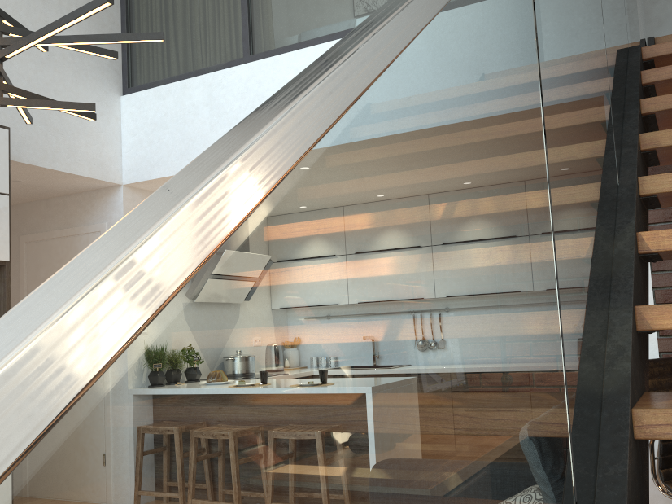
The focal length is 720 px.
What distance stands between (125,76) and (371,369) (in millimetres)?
5642

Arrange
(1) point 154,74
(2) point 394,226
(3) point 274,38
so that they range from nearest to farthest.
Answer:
1. (2) point 394,226
2. (3) point 274,38
3. (1) point 154,74

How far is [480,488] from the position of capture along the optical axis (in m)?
0.56

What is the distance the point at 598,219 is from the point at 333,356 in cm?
120

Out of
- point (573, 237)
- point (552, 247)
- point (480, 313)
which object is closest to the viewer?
point (480, 313)

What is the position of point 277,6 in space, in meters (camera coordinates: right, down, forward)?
(-0.41, -1.71, 5.04)

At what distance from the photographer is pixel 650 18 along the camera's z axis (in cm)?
777

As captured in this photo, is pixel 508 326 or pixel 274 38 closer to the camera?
pixel 508 326

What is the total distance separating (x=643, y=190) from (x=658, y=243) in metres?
0.31

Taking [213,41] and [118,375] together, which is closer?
[118,375]

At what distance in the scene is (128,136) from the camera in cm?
551

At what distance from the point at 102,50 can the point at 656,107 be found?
1.93 metres

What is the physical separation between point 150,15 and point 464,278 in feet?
18.2

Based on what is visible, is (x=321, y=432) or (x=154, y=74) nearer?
(x=321, y=432)

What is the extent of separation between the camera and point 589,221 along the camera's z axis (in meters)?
1.31

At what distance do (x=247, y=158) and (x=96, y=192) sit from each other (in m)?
5.65

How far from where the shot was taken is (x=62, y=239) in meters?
5.74

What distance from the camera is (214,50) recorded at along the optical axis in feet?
17.2

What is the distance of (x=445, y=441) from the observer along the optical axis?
19.7 inches

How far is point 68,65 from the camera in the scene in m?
5.12

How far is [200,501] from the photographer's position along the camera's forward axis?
0.26m

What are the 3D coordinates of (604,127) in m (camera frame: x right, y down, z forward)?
(0.63, -0.29, 1.72)

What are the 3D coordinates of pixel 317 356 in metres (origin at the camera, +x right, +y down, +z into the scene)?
(-0.01, 0.05, 0.35)
